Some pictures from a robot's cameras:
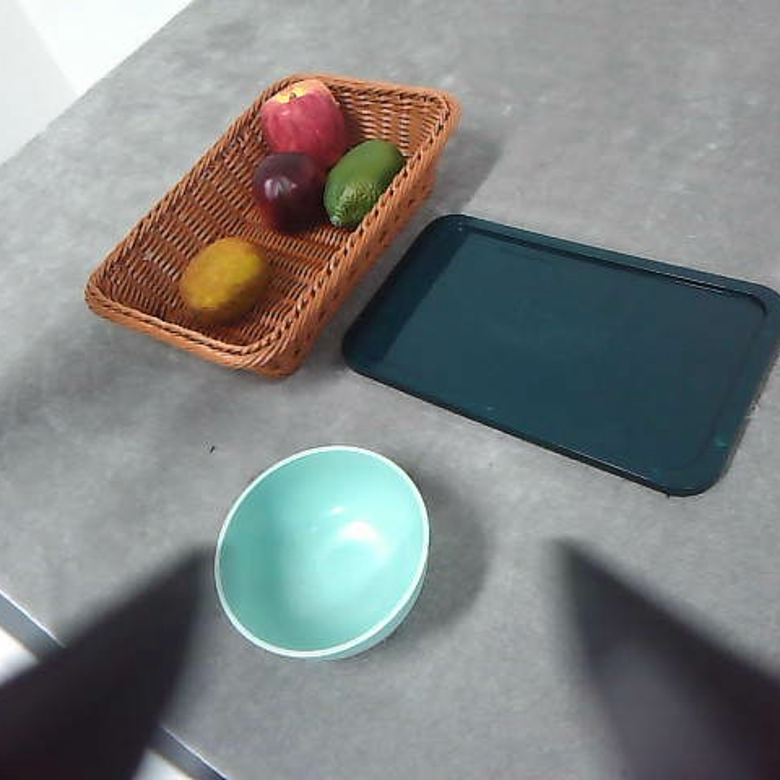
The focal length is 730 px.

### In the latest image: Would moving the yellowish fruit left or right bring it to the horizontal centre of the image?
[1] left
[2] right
[2]

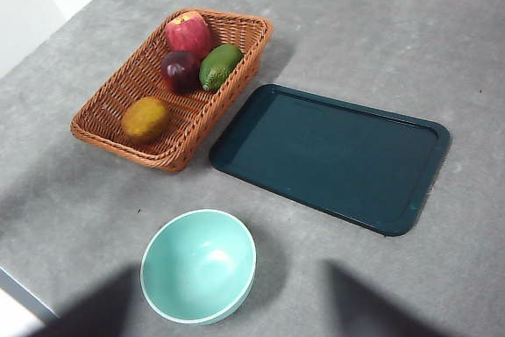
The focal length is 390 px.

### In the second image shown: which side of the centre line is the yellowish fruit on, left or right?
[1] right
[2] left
[2]

